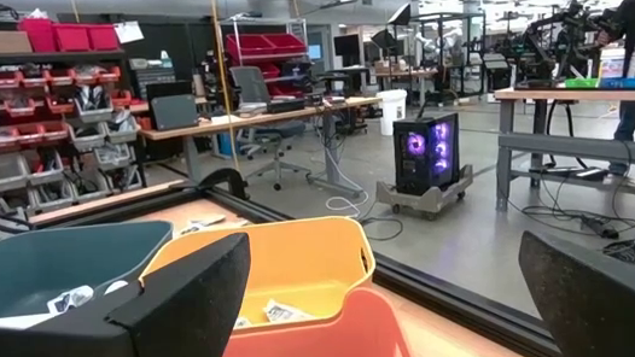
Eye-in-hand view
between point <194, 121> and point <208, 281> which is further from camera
Point <194, 121>.
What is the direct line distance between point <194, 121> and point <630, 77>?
8.4 feet.
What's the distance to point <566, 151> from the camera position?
7.5 feet.
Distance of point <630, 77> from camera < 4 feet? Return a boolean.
False
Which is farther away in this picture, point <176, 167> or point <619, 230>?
Point <176, 167>.
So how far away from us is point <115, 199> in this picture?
2.8 feet.
